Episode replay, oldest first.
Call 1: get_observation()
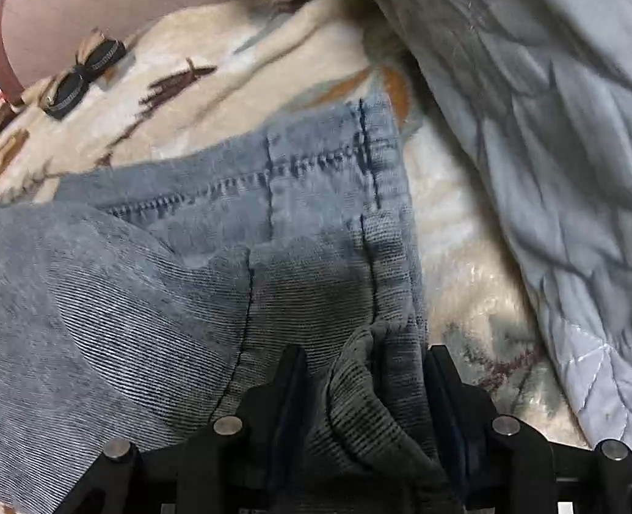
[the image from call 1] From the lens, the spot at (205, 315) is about 149 mm away.
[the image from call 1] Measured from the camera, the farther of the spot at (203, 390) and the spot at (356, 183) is the spot at (356, 183).
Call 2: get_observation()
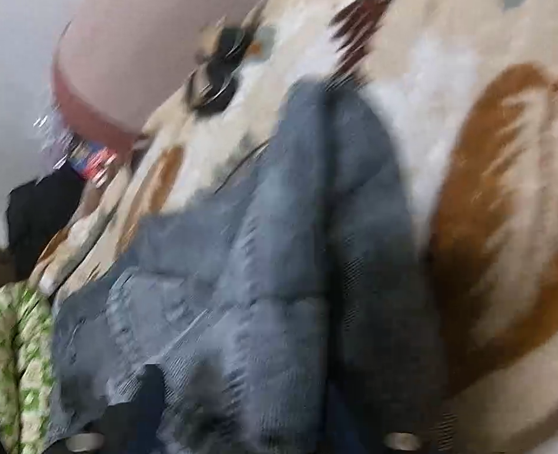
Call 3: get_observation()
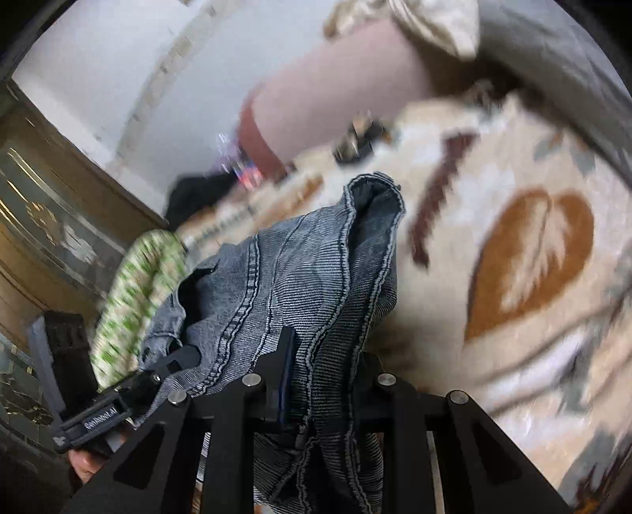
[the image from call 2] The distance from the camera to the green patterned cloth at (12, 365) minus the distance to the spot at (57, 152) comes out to -132 mm.
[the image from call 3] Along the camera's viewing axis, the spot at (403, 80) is 318 mm out.
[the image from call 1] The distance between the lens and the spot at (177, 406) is 128 mm.
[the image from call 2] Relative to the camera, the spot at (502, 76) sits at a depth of 142 mm.
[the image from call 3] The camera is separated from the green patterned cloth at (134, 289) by 434 mm.
